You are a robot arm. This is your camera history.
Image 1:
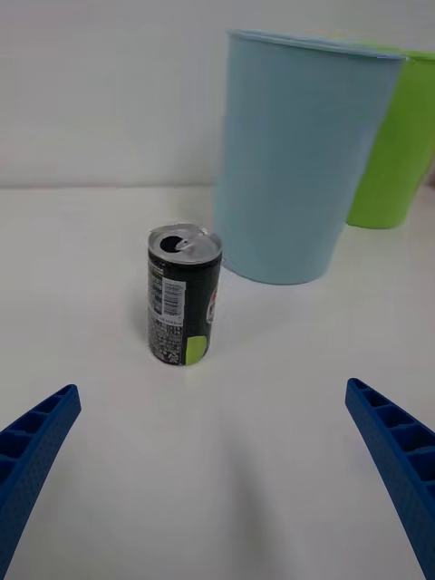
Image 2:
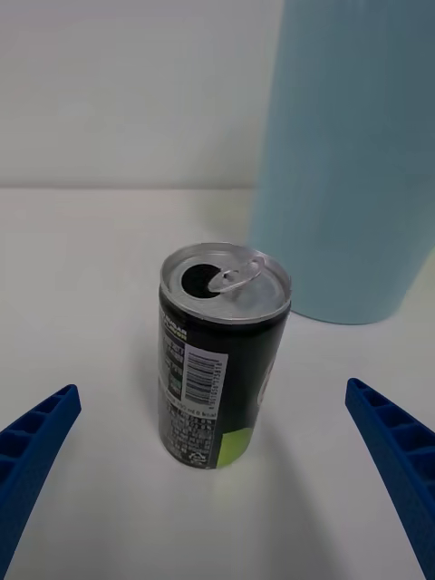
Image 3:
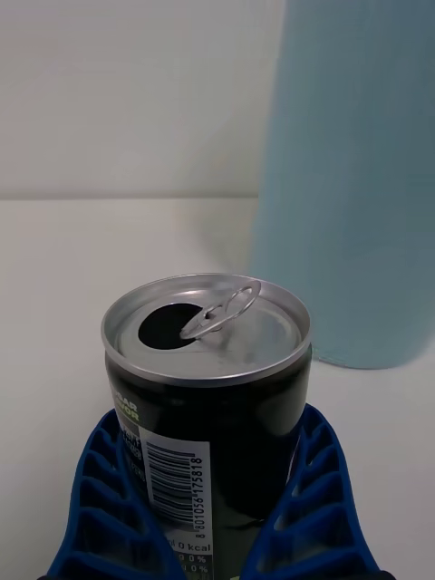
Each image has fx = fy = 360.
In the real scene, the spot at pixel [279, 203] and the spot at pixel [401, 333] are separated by 11.1 cm, point to point.
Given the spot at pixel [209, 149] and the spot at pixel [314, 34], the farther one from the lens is the spot at pixel [209, 149].
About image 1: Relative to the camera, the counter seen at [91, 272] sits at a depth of 39.3 cm.
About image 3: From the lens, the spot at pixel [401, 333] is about 22.1 cm away.
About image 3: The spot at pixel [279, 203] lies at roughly 20.9 cm from the camera.
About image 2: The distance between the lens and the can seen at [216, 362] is 13.3 cm.
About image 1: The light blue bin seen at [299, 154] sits 31.3 cm from the camera.
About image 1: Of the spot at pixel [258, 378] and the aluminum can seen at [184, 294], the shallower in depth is the aluminum can seen at [184, 294].
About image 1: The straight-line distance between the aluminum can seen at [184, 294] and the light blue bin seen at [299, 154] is 17.0 cm.
